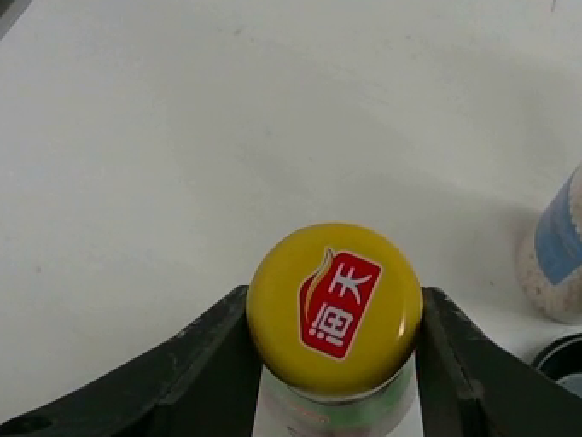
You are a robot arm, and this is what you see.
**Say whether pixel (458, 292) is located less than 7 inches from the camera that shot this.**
nope

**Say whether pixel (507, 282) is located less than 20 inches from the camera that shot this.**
yep

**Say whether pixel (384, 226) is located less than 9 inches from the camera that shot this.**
nope

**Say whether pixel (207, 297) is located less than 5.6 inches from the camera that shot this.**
nope

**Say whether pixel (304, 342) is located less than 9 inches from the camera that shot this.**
yep

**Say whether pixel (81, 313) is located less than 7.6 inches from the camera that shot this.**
nope

